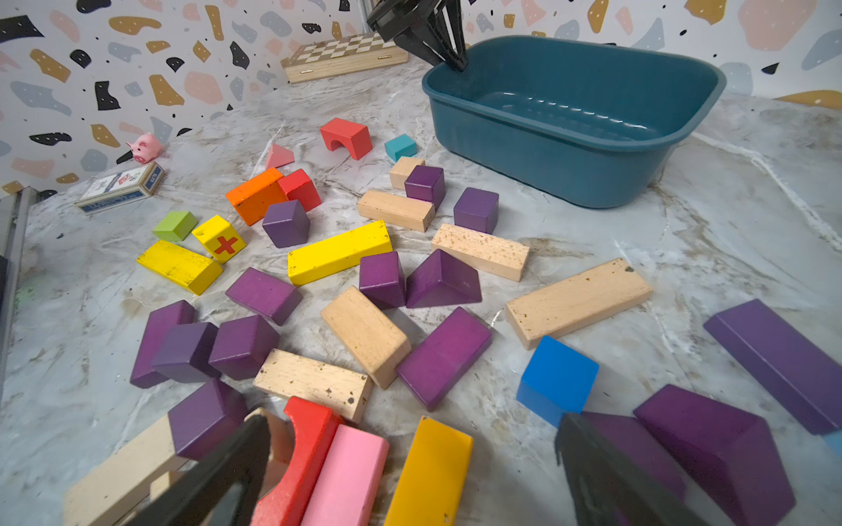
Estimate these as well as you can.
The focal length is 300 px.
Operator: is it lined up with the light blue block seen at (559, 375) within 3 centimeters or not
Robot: No
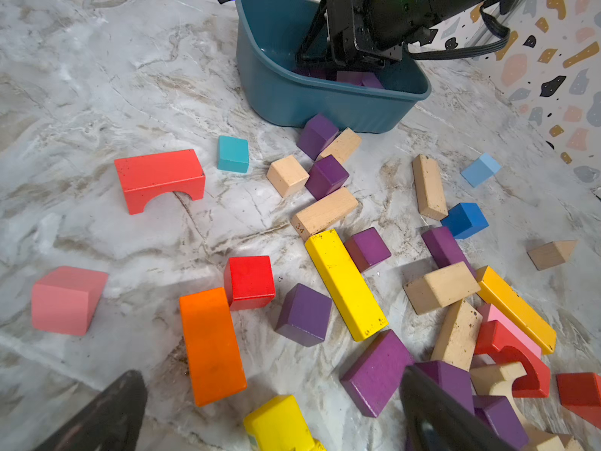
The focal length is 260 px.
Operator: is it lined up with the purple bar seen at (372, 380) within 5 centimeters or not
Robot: No
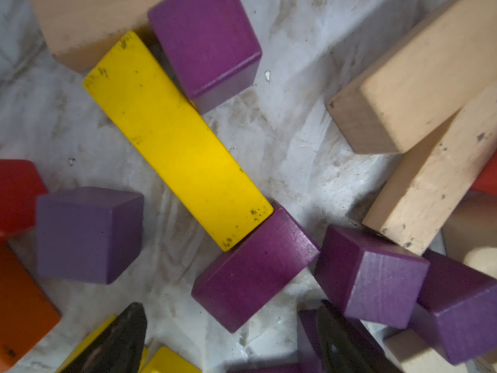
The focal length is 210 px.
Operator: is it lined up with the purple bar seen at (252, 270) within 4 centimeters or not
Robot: Yes
